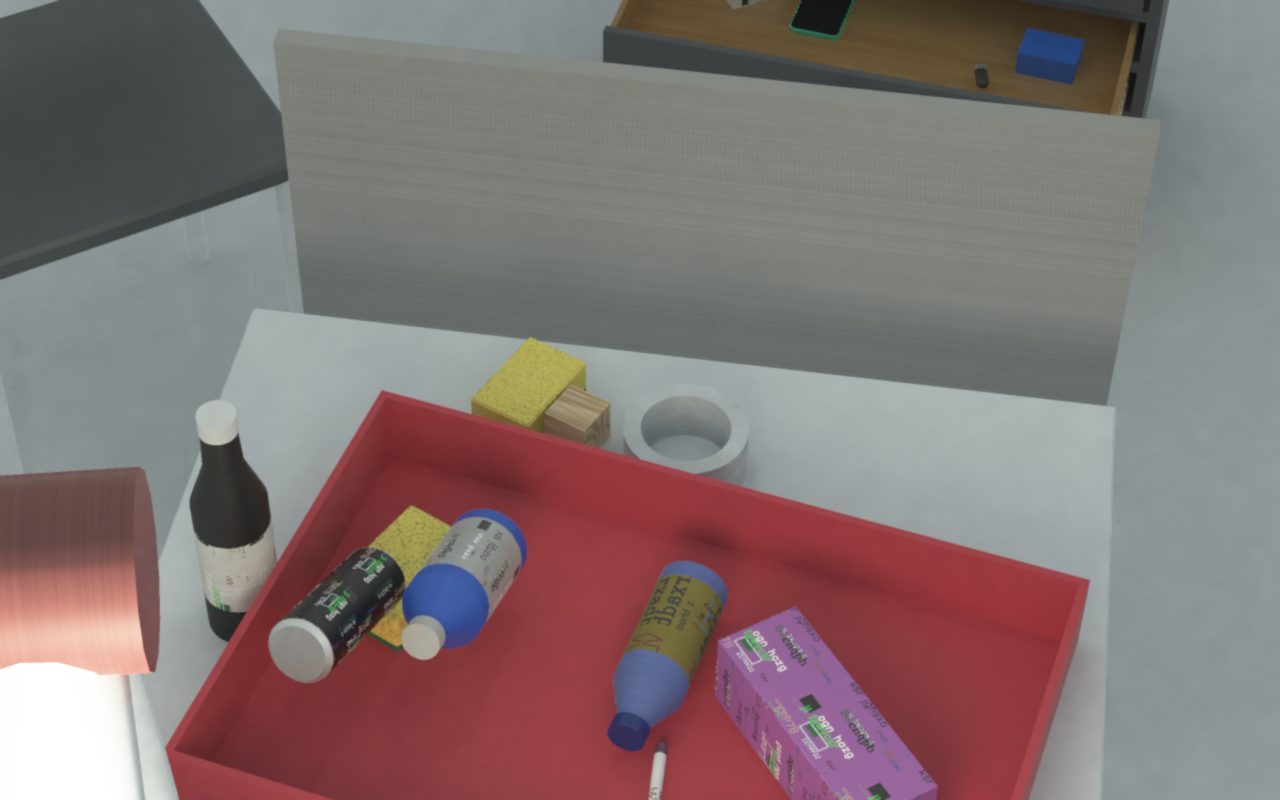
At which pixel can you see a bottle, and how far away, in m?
[229, 521], 1.972 m

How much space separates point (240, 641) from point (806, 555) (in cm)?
46.2

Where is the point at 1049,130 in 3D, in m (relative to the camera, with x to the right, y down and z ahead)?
(0.358, -0.236, 2.283)

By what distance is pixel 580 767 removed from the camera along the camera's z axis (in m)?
1.987

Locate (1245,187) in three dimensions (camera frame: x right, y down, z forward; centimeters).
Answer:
(84.5, -29.6, 364.1)

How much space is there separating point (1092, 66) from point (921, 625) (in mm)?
1493

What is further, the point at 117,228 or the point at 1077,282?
the point at 117,228

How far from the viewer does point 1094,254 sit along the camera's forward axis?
2376 millimetres

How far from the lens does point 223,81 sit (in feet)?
10.011

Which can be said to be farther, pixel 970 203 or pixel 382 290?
pixel 382 290

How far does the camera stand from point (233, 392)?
7.446 ft

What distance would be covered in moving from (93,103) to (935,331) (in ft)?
3.608

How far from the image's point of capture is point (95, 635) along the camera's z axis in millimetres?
1181

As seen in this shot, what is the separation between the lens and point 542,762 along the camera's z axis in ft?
6.530

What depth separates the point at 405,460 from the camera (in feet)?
7.248

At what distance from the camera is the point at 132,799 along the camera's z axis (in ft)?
4.025

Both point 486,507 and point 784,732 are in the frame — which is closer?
point 784,732

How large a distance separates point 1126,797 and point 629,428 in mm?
1007

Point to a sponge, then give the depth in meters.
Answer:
[528,385], 2.225 meters
